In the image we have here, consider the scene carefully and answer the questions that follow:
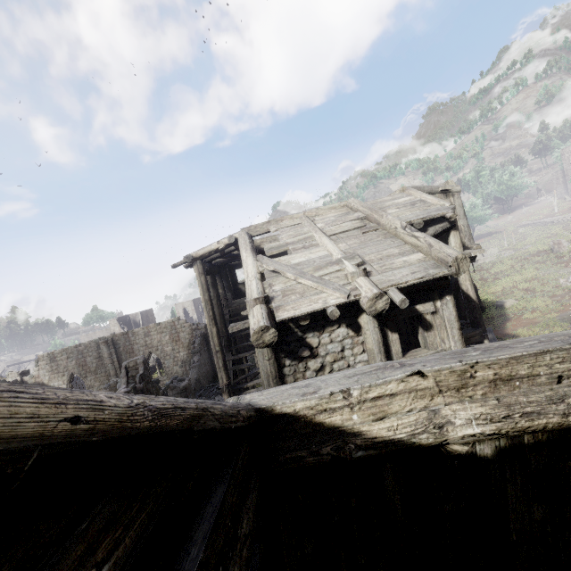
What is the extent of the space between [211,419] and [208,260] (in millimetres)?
12443

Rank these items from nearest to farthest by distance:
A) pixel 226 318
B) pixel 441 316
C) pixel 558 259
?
pixel 441 316
pixel 226 318
pixel 558 259

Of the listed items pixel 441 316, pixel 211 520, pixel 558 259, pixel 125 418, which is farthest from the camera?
pixel 558 259

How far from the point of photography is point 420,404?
2727mm

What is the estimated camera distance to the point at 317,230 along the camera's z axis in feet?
32.5

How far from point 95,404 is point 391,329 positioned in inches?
273

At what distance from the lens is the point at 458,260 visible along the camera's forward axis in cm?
650

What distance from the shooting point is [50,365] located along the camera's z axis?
1182 inches

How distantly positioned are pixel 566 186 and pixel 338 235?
94.1 metres

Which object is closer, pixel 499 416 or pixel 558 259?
pixel 499 416

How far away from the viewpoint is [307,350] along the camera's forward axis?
6.73 metres

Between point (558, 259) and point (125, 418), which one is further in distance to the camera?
point (558, 259)

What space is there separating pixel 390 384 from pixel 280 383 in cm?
429

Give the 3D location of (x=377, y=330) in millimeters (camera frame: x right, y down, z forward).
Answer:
(2208, 1078, 6828)

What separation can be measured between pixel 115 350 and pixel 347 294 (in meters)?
31.4

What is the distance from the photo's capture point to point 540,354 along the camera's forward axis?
2629 millimetres

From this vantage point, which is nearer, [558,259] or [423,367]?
[423,367]

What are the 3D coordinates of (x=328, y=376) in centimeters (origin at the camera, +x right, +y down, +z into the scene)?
(47, 99, 311)

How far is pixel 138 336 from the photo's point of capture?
30500 mm

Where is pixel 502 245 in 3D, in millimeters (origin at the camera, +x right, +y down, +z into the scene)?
(34528, -6310, 45375)

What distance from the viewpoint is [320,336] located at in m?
6.88

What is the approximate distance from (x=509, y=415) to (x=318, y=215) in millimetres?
9714

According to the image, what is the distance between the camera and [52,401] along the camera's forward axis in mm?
950
